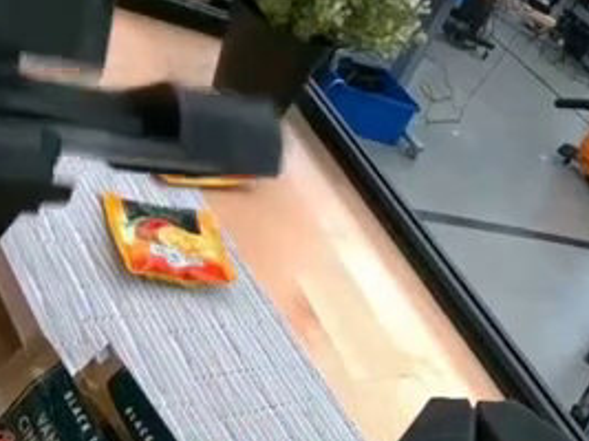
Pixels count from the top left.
In three-dimensional space, how far apart are point (490, 181) and point (382, 393)?
2.72 m
In three-dimensional space, how far apart are point (87, 192) and point (442, 237)?
2.07 m
In three-dimensional space, how far apart are point (400, 144) and point (334, 364)?
2.52 m
For point (468, 91) and point (400, 144), how much farther from the camera is the first?
0.94 m
Who's farther from the camera here, point (442, 237) or point (490, 181)?
Point (490, 181)
I want to know how far point (87, 192) is from the camera.
0.42 m
